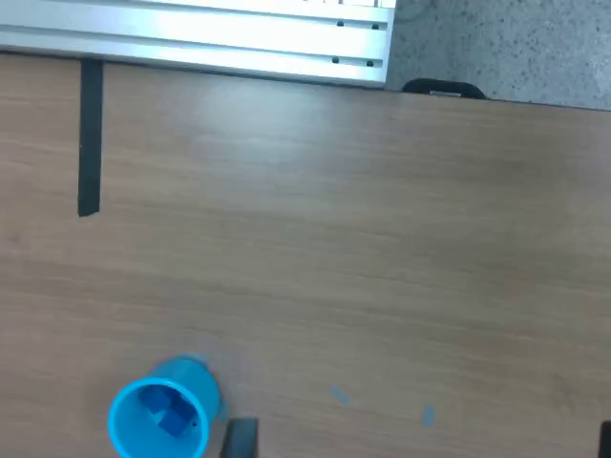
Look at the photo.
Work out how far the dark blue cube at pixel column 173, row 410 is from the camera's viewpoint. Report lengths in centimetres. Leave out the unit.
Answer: 60.5
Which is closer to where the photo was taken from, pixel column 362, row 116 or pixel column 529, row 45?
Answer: pixel column 362, row 116
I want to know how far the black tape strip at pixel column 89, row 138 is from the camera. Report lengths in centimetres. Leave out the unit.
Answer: 59.7
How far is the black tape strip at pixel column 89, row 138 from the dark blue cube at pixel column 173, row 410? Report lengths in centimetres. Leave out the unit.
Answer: 29.2
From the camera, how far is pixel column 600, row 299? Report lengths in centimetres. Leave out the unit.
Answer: 56.4
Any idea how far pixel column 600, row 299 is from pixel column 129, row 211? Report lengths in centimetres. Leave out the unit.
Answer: 47.3
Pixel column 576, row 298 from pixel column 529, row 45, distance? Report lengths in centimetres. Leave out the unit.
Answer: 76.5
